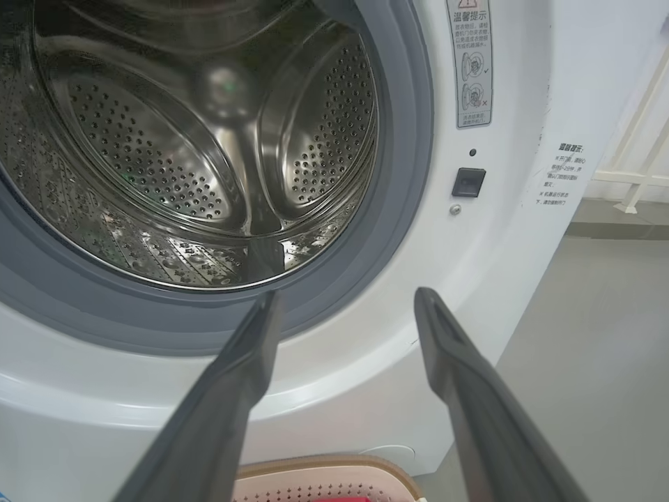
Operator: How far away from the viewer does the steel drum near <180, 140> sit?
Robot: The camera is 0.570 m from the steel drum near <180, 140>.
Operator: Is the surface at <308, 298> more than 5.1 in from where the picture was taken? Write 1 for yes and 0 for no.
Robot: 1
